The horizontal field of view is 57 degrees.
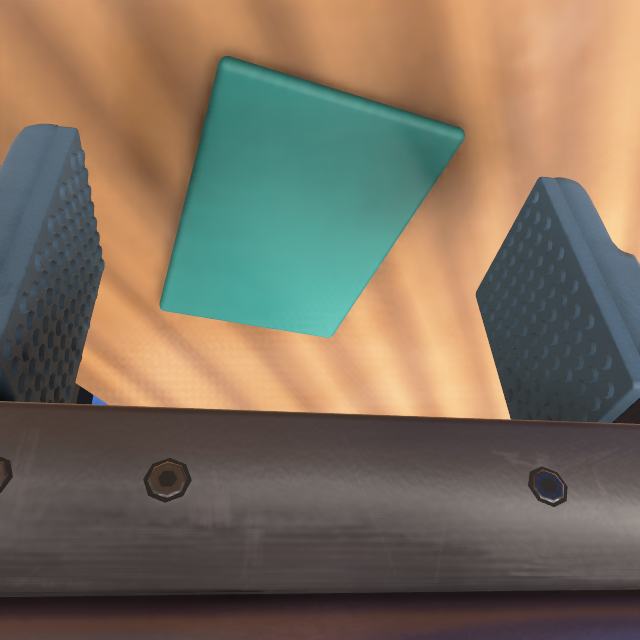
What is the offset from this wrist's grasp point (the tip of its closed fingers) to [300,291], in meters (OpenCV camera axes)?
(-0.004, 0.012, 0.053)

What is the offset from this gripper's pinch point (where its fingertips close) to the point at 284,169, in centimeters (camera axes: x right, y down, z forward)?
(-0.6, -1.6, 1.4)

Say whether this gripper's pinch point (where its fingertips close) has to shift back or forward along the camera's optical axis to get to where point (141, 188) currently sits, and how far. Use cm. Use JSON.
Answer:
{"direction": "forward", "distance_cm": 2.2}

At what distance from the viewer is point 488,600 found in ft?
0.20

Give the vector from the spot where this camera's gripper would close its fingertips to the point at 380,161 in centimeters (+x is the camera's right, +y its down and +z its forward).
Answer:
(1.7, -1.7, 1.4)

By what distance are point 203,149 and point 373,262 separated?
0.06 metres

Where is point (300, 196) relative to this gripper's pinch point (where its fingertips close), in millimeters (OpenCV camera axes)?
(-3, -11, 21)

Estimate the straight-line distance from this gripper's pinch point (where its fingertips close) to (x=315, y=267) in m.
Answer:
0.04

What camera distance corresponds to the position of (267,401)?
0.25 meters

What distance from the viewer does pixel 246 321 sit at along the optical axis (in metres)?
0.19

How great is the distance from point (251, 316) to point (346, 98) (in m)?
0.08

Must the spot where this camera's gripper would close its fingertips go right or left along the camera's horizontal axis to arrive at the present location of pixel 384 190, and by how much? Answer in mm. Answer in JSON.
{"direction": "right", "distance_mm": 19}

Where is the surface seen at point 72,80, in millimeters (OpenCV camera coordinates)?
(-53, -52, 126)

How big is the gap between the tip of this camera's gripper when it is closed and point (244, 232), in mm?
36

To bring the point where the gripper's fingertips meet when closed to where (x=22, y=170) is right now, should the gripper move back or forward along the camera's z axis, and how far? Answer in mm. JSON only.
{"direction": "back", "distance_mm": 32}

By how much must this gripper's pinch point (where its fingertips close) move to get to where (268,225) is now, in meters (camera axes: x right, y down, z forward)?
(-0.012, -0.004, 0.029)

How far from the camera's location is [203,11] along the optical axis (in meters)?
0.12

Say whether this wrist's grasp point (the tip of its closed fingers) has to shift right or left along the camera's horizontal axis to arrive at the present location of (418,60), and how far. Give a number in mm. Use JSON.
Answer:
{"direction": "right", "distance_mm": 24}

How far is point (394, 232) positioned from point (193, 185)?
5.6 centimetres

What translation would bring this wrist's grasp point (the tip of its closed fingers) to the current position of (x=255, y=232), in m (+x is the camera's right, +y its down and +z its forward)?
(-0.015, -0.003, 0.031)
